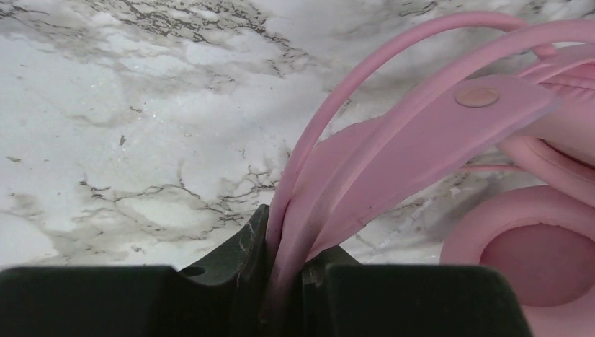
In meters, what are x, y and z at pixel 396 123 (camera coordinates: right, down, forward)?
(0.026, -0.012, 0.081)

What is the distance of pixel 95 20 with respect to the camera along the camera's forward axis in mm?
145

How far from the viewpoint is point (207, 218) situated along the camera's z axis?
0.200m

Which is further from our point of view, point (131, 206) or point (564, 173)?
point (131, 206)

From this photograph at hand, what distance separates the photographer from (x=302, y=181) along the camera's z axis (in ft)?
0.331

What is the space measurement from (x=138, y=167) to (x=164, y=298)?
6.41 inches

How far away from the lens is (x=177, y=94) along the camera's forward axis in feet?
0.539

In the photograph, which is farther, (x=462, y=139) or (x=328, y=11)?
(x=328, y=11)

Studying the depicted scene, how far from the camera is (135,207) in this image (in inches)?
7.45

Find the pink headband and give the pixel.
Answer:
[397,139]

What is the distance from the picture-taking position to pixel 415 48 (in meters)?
0.173

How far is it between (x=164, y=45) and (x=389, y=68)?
0.391 feet

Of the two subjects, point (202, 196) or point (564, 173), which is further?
point (202, 196)

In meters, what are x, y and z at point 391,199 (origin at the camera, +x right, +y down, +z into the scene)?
(0.025, 0.008, 0.084)

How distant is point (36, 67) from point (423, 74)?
0.200 m

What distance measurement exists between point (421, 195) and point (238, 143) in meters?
0.133

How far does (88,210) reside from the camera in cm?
18.5

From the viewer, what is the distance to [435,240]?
9.50 inches
